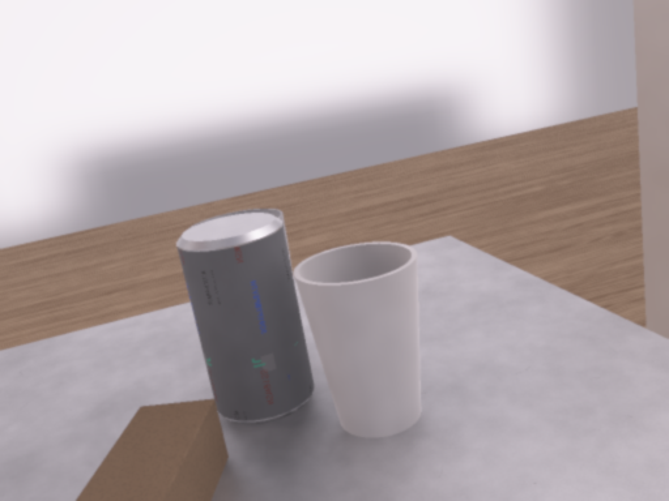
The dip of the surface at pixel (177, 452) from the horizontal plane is 1°.
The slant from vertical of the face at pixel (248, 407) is 0°.
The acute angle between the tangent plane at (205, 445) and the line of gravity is 0°.
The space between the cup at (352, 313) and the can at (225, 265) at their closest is 0.6 in.
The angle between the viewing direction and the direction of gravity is 73°.
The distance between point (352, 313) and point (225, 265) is 3.3 in.
